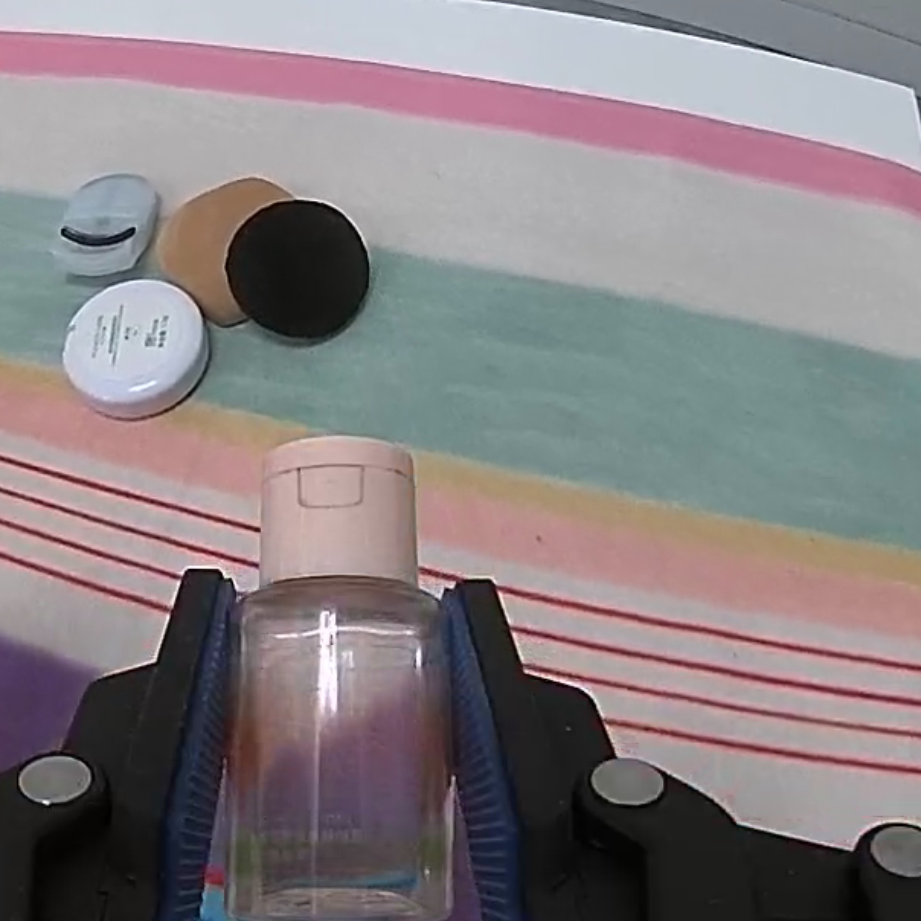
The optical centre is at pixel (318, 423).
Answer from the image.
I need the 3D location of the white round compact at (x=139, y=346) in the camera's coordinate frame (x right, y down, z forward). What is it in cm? -7.0, -0.6, 35.1
